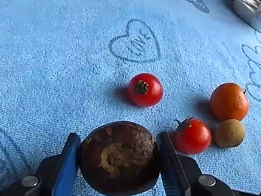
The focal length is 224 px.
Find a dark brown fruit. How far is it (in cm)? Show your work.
Location: (119, 158)
Edge pixels: (80, 170), (157, 149)
Span in the image = sqrt((157 - 80)^2 + (170 - 149)^2) = 80 px
Physical span: about 3.8 cm
Depth = focal length * physical span / span in the image = 224 * 3.8 / 80 = 10.6 cm
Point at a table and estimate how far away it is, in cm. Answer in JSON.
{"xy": [11, 66], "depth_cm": 17.2}
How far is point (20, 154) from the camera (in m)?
0.125
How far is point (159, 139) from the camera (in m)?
0.113
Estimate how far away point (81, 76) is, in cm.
18.7
